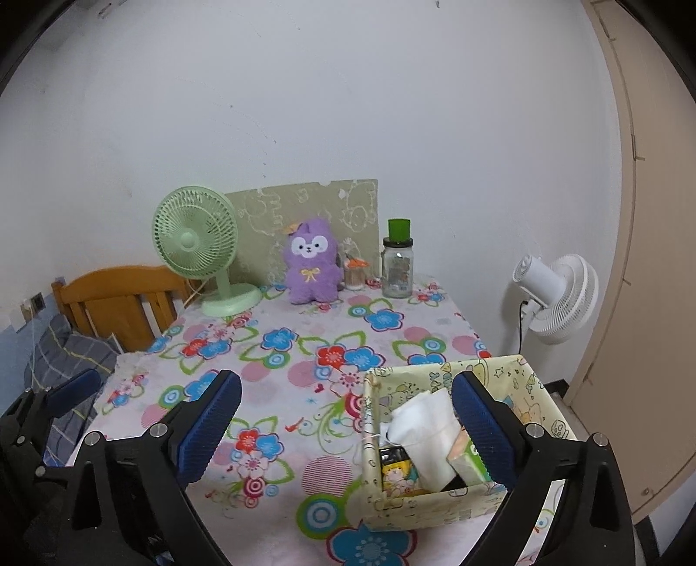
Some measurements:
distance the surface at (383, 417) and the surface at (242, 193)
658 mm

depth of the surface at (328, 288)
643 mm

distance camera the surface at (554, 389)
1054 mm

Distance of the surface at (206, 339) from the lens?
522 mm

